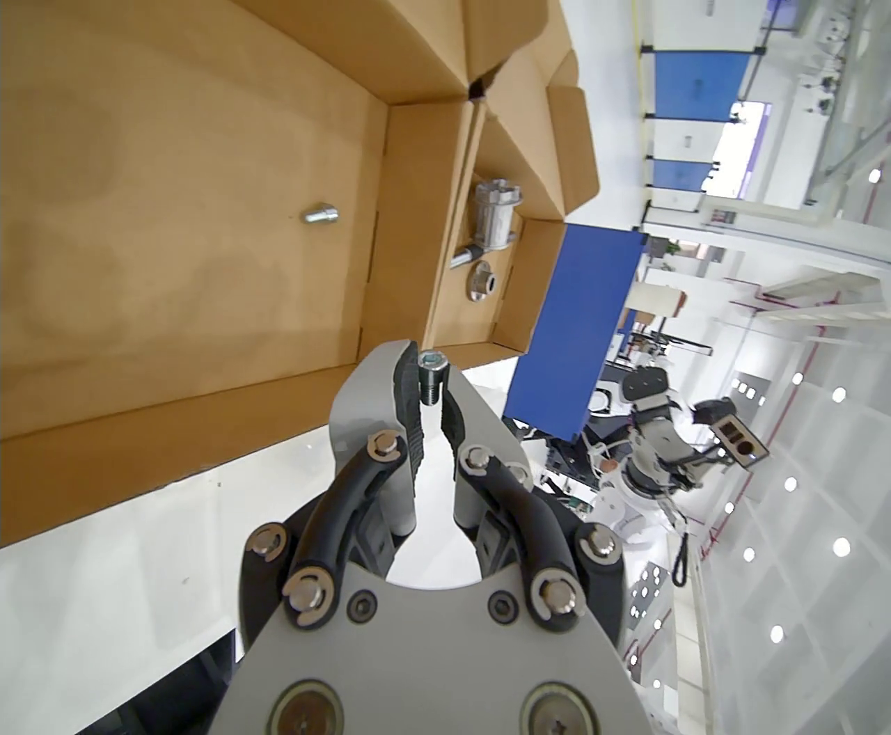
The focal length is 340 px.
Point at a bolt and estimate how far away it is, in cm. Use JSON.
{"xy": [431, 360], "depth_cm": 13.2}
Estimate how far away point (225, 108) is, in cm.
15.1
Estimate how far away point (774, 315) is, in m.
5.68
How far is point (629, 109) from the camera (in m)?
3.20
